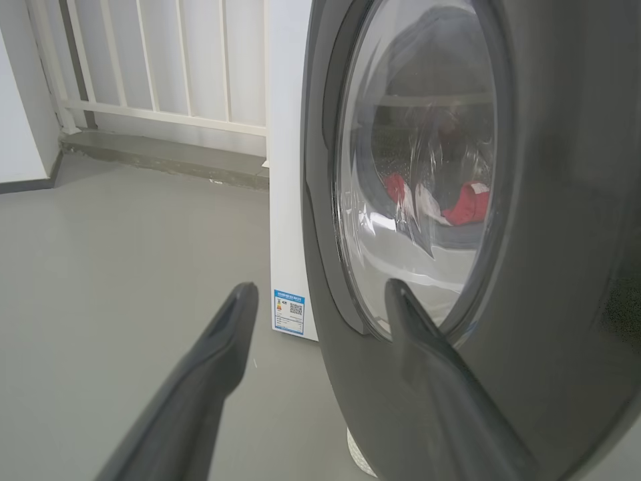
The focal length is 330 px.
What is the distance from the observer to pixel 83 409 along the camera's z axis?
0.47m

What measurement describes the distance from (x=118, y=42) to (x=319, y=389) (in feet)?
4.35

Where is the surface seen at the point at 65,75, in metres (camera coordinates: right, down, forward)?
(-0.959, -0.620, 1.236)

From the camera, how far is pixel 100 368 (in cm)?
52.6

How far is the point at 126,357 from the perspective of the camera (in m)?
0.55

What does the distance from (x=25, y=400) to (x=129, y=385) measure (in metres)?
0.14

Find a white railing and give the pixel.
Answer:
(153, 114)

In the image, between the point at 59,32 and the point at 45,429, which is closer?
the point at 45,429

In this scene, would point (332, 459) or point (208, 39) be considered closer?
point (332, 459)

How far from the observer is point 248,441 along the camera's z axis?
0.47 metres

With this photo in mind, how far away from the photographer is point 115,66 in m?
1.20

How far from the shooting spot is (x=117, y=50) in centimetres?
117.3

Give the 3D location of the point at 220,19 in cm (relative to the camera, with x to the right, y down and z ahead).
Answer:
(-32.0, -70.6, 106.0)

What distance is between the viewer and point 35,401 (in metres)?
0.46

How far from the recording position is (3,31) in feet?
2.90

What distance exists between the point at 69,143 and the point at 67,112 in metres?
0.14

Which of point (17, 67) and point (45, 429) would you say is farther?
point (17, 67)

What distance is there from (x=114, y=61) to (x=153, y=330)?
3.579 ft

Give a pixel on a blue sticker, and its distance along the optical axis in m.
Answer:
[290,312], 0.633 m
